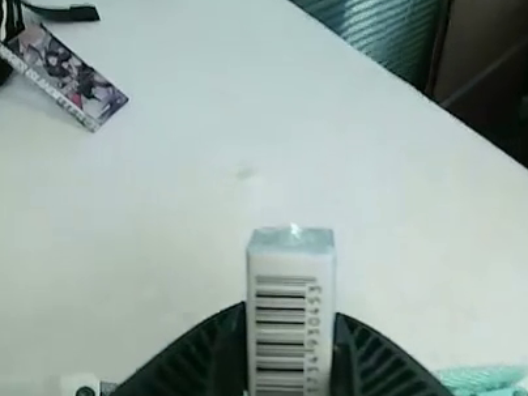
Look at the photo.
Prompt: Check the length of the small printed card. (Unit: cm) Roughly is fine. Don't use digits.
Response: nine centimetres

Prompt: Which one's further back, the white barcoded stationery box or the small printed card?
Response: the small printed card

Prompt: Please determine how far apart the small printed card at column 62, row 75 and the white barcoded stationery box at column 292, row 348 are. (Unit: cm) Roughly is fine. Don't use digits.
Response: forty-three centimetres

